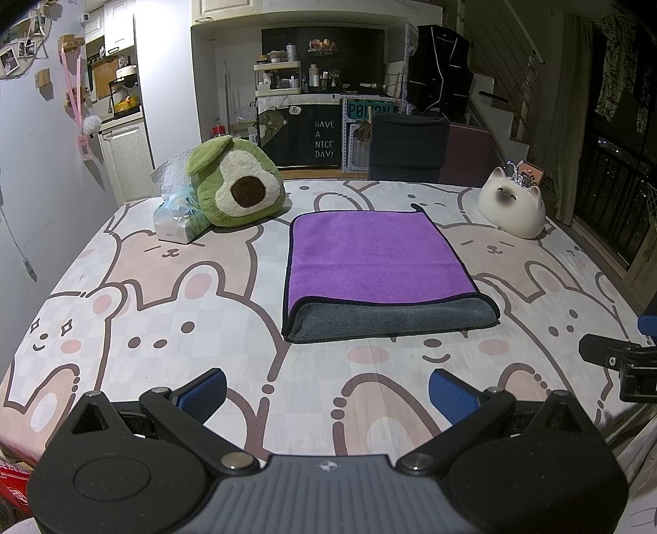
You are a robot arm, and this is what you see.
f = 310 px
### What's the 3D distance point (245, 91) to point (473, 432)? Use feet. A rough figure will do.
9 ft.

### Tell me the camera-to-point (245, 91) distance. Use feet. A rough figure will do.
7 ft.

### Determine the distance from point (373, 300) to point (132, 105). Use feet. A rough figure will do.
8 ft.

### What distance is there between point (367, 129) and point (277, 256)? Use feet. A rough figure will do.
6 ft.

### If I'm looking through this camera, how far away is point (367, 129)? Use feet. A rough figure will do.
6 ft.

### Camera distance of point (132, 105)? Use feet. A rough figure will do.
5 ft.

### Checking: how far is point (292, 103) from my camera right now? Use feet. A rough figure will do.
6 ft.

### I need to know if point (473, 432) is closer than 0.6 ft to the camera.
Yes.

